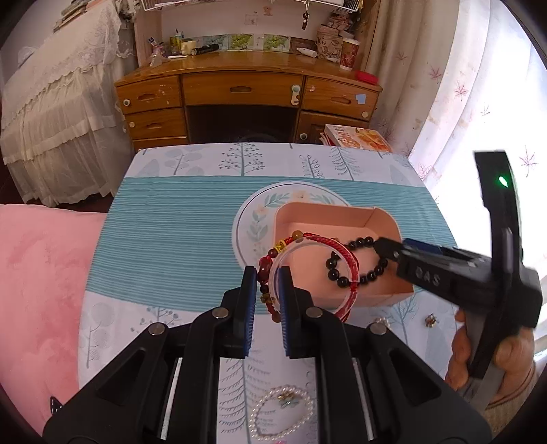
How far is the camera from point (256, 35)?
886mm

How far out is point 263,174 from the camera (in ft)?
1.190

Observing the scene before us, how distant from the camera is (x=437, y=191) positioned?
0.478 meters

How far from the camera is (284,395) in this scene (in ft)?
0.538

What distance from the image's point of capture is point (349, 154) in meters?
0.426

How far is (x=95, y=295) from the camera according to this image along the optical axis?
205 millimetres

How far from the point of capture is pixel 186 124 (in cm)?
82.6

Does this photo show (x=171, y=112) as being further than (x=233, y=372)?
Yes

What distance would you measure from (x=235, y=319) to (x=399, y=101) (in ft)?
3.111

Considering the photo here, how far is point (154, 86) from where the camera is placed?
0.654 m

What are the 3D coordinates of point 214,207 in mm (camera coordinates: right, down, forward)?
(-82, -11, 312)

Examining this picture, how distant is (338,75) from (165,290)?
34.90 inches

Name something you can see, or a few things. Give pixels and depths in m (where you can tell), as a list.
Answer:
- charm (286, 397)
- pink bed (37, 290)
- red cord bracelet (342, 269)
- wooden desk (246, 92): 0.724 m

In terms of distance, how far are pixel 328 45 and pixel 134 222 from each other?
3.924 ft

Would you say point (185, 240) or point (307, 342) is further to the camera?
point (185, 240)

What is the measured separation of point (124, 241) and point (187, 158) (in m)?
0.201

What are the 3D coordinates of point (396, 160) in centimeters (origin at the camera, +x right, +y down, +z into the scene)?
(31.6, -13.5, 44.0)

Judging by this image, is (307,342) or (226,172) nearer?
(307,342)
